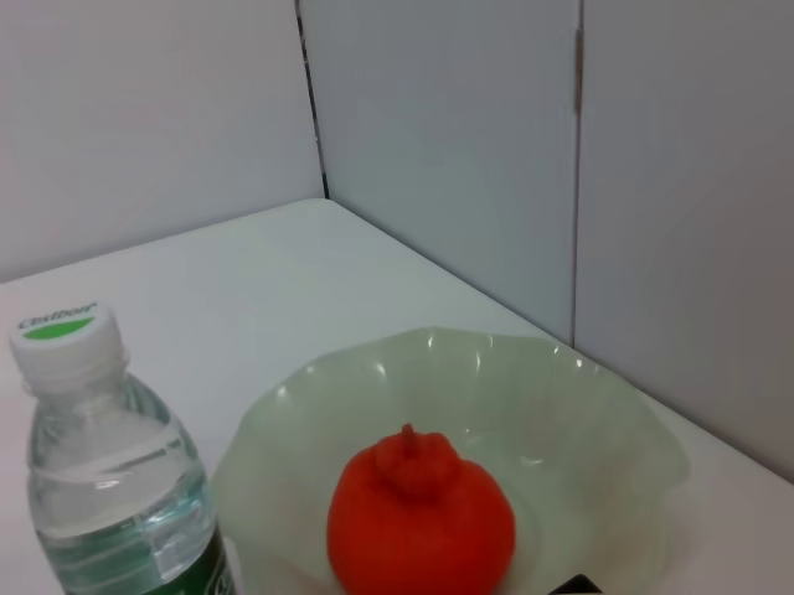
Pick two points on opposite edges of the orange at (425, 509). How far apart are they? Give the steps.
Real size ≈ 8.3 cm
Edges: (329, 509), (511, 509)
Size in the image = 511 - 329 = 182 px
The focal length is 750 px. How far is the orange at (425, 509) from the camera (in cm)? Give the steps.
Depth = focal length · real size / size in the image = 750 · 8.3 / 182 = 34.2 cm
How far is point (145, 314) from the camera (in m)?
0.62
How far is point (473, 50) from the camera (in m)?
0.51
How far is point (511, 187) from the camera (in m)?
0.53
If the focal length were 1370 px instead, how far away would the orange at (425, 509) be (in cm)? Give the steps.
Depth = focal length · real size / size in the image = 1370 · 8.3 / 182 = 62.5 cm
